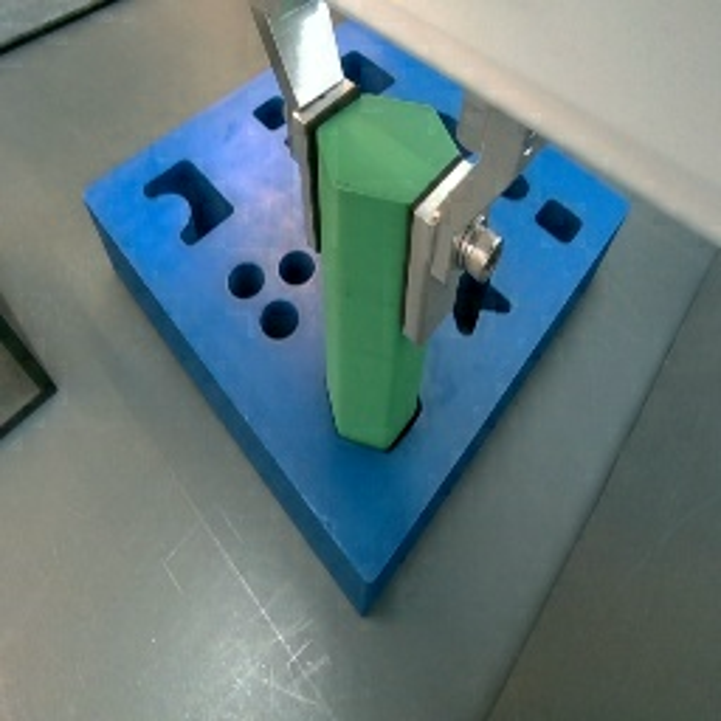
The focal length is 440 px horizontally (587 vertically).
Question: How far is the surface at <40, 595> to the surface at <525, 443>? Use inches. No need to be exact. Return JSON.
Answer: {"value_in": 10}

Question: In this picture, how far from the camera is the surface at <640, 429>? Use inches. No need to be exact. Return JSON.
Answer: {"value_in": 9}

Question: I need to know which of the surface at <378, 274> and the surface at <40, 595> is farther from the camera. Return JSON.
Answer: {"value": "surface at <40, 595>"}

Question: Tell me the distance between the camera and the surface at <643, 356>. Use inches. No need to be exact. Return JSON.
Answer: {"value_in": 11}

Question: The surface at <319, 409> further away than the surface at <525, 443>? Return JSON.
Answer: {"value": false}

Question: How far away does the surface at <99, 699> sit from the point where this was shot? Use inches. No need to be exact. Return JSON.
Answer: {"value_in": 7}

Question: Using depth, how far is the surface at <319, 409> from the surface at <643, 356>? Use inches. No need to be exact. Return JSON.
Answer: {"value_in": 8}

